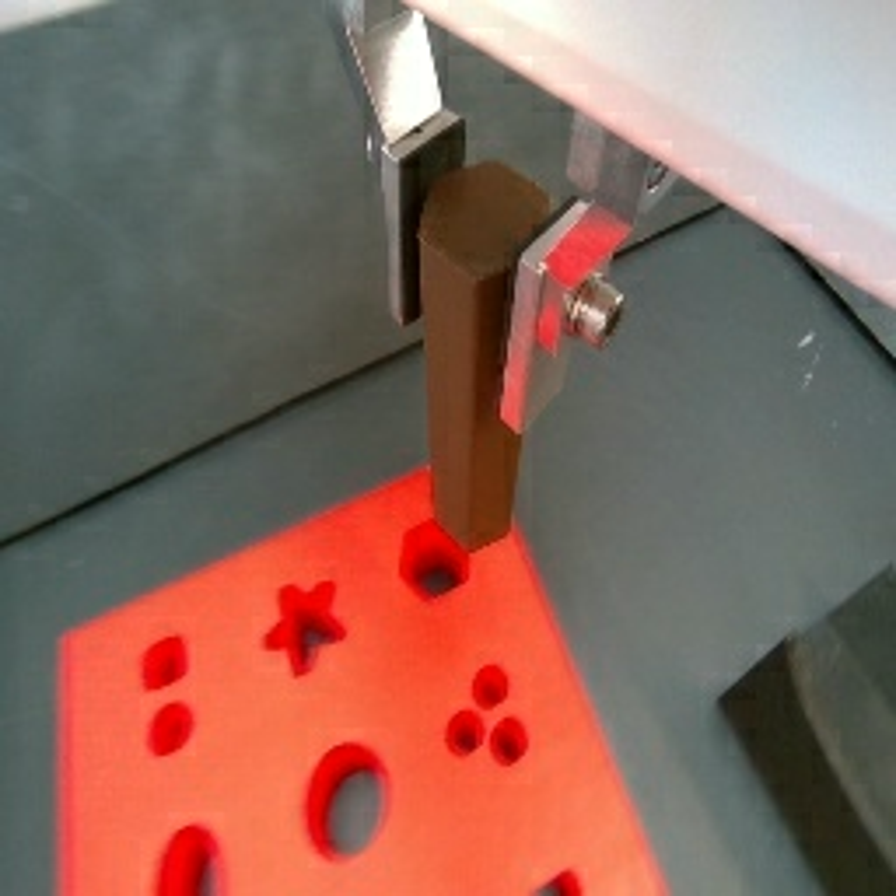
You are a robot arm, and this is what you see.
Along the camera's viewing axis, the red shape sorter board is 0.254 meters out.
